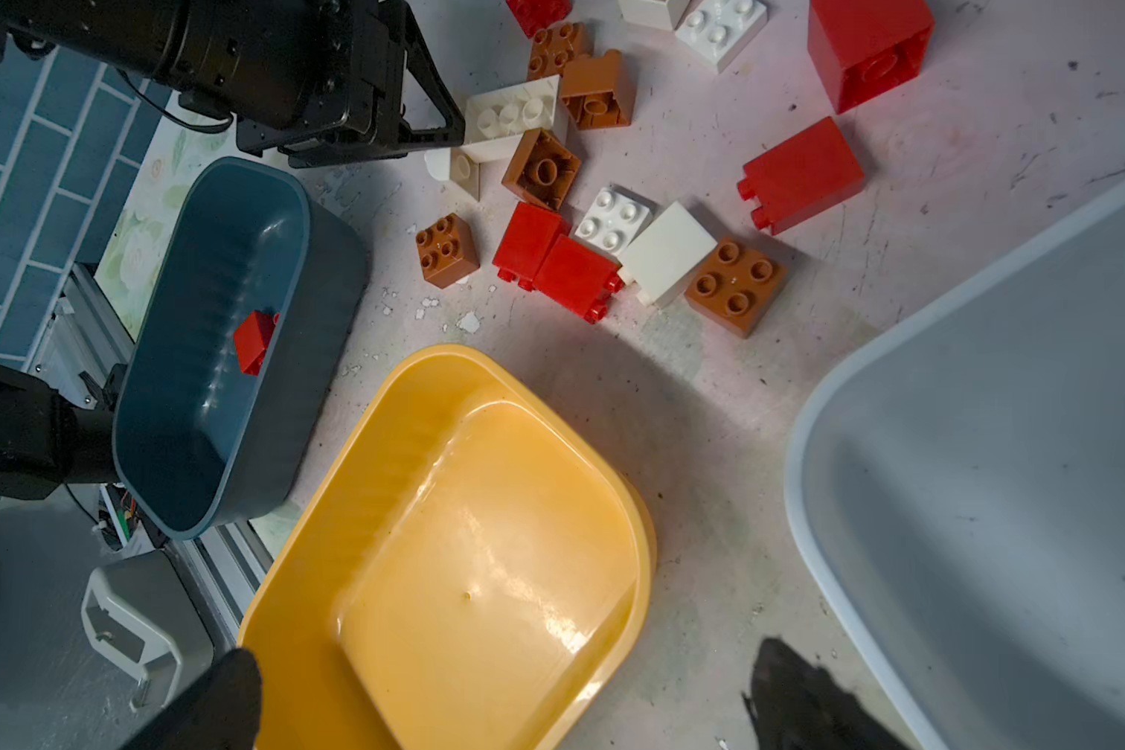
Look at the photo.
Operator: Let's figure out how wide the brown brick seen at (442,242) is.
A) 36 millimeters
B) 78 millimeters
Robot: A
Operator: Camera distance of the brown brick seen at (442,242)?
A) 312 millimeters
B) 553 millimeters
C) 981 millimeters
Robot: A
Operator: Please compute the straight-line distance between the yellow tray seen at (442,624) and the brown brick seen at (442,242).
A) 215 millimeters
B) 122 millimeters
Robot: A
